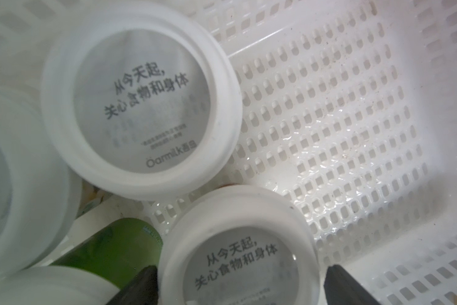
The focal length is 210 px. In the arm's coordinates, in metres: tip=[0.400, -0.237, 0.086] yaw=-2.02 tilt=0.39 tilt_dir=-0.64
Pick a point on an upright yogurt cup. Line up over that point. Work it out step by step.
Upright yogurt cup: pixel (240, 295)
Where the gripper would land: (243, 275)
Error right in the picture ~ -0.003 m
Error up in the picture ~ -0.006 m
Picture right, in the arm's axes = (cos(yaw), sin(yaw)) = (cos(-2.02), sin(-2.02)) = (-0.434, -0.901)
Picture up, in the arm's axes = (-sin(yaw), cos(yaw)) = (0.901, -0.434)
Move = error right * picture right + error up * picture up = -0.003 * (-0.434, -0.901) + (-0.006) * (0.901, -0.434) = (-0.004, 0.005) m
Goal = tip + move = (0.400, -0.237) + (-0.004, 0.005) = (0.396, -0.232) m
Length of the move = sqrt((-0.004)**2 + 0.005**2) = 0.006 m
Already lined up (within 0.02 m)? 0.006 < 0.02, so yes
